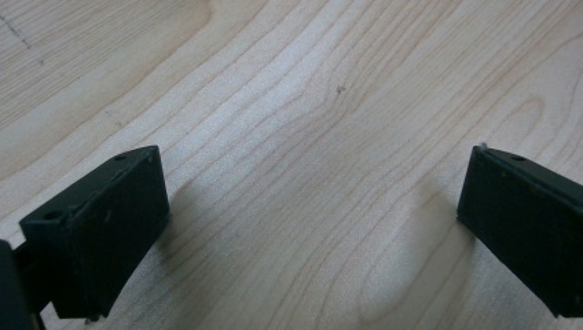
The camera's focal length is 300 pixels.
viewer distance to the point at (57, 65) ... 11.9 cm.
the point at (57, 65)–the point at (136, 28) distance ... 3.5 cm.
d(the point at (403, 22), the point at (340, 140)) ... 6.6 cm.
